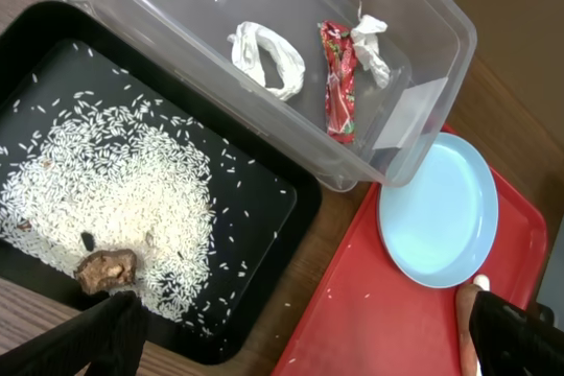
- Tell me the along-axis distance from the gripper's tips to the black tray at column 32, row 48.
- ~208 mm
- Current distance from fingertips to the red tray at column 376, row 329?
- ~323 mm
- For a straight-on approach to the black tray at column 32, row 48, what lateral and vertical repositioning does the gripper need first?
- 211 mm to the left, 56 mm up
- distance from fingertips to the pale blue bowl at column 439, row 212?
- ~365 mm
